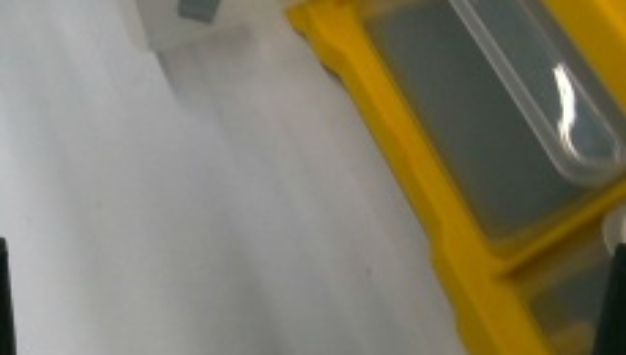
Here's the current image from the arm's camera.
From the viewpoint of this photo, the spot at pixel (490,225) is 203 mm away.
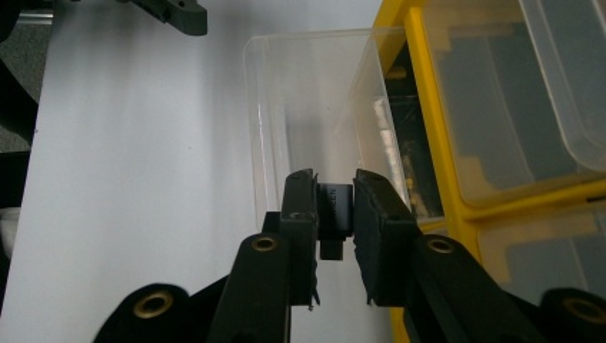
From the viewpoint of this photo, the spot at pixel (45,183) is 252 mm away.
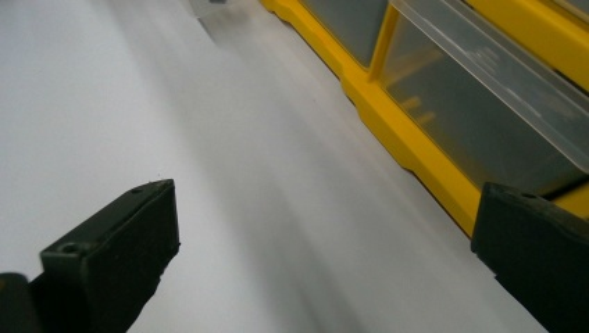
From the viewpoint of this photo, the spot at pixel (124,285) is 65 mm away.
